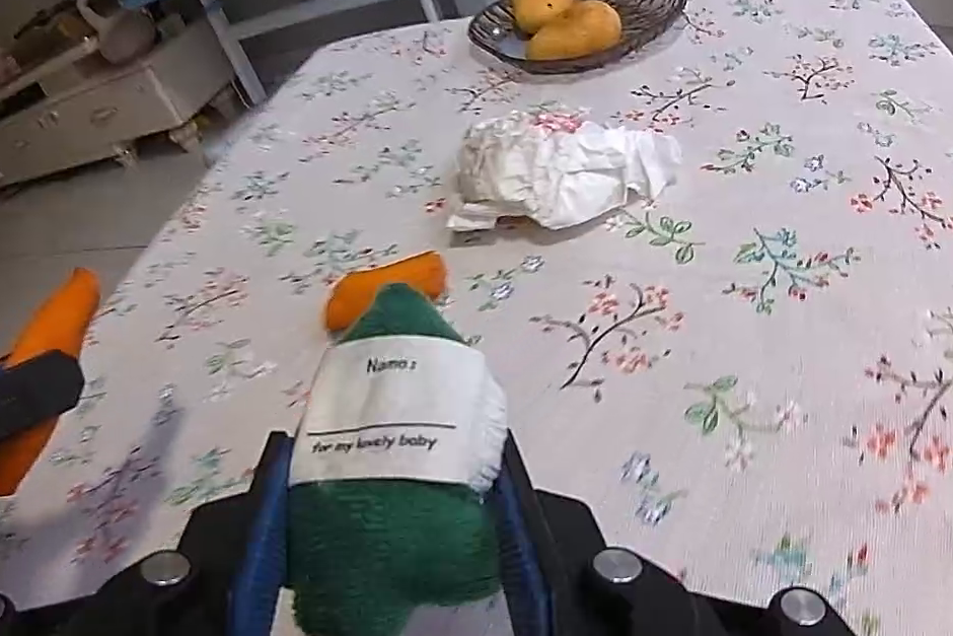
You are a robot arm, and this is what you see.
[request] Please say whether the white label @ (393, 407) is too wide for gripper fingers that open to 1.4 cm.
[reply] yes
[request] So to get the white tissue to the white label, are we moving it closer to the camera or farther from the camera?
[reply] closer
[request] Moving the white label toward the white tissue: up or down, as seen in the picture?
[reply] up
